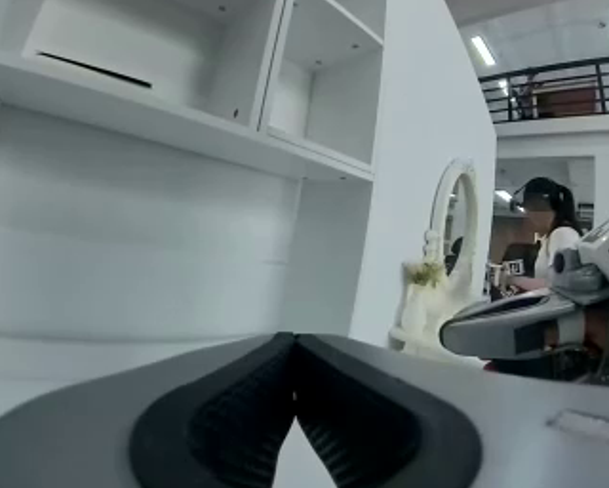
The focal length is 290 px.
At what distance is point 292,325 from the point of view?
2.477ft

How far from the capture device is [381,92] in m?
0.567

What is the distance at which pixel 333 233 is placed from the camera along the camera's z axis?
2.178 feet

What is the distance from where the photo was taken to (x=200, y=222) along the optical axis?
0.615 metres

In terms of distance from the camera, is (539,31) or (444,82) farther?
(539,31)

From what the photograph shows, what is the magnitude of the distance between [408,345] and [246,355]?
1240mm

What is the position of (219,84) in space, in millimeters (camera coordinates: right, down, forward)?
(-169, -314, 500)

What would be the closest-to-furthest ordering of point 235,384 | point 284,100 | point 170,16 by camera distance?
1. point 235,384
2. point 170,16
3. point 284,100

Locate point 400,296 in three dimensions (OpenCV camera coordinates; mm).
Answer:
(414, 233, 1232)

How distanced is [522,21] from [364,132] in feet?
17.070

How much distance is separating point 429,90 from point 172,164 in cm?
122.1

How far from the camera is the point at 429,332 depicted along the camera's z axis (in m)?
1.187

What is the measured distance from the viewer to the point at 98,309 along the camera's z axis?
50.5 centimetres

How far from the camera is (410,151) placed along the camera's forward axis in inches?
44.07

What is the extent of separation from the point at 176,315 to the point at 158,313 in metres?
0.040

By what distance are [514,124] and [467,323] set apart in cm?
436.6

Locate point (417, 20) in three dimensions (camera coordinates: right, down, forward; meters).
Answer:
(0.565, -1.048, 1.078)

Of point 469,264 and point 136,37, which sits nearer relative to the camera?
point 136,37

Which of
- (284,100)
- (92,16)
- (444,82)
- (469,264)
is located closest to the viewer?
(92,16)

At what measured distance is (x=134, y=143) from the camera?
1.614 ft

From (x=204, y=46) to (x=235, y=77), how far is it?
187 millimetres

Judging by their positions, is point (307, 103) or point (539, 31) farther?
point (539, 31)

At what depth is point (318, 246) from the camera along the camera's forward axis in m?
0.700
